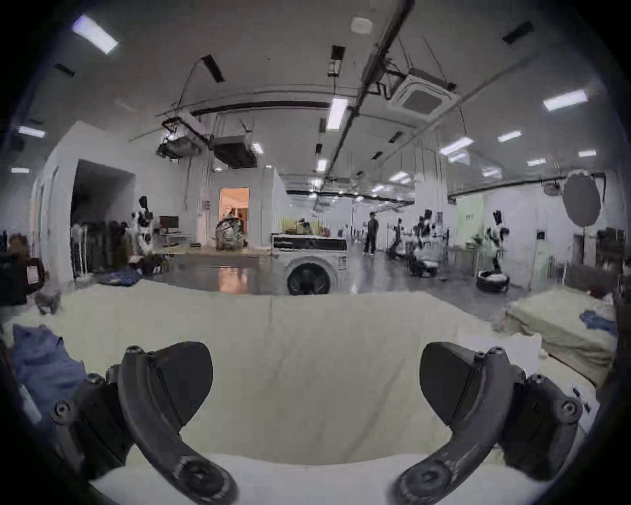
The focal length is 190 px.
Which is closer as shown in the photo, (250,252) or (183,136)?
(250,252)

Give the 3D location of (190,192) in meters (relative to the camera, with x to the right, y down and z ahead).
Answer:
(-4.165, -2.008, 5.112)

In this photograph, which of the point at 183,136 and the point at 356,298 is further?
the point at 183,136

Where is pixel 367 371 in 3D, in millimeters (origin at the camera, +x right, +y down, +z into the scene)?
(125, 284, 378)

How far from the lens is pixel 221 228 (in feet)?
4.485

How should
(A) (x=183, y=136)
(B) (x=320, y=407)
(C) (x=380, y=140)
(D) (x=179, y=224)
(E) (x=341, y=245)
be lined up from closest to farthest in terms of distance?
(B) (x=320, y=407) → (E) (x=341, y=245) → (A) (x=183, y=136) → (D) (x=179, y=224) → (C) (x=380, y=140)

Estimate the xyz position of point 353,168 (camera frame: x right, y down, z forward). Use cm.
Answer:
(172.1, -377.2, 771.0)

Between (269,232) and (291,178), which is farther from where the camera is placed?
(291,178)

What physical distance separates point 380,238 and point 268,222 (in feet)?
14.228

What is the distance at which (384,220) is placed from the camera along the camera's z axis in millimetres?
7080

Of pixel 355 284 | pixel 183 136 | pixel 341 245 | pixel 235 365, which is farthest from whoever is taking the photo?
pixel 183 136

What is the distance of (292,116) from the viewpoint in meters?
5.630

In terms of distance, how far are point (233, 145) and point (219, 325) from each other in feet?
18.109

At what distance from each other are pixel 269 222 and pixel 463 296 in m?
5.878

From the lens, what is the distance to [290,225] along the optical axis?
766.3 cm

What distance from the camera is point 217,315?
627mm

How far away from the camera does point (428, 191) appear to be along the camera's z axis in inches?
224.55

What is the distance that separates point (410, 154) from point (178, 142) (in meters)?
8.315

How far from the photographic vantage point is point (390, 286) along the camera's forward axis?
326.6cm

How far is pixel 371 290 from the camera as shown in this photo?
3.085 meters

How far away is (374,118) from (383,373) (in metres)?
7.488

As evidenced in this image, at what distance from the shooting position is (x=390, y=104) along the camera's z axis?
2.509m

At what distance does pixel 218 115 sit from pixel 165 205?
360.5 centimetres
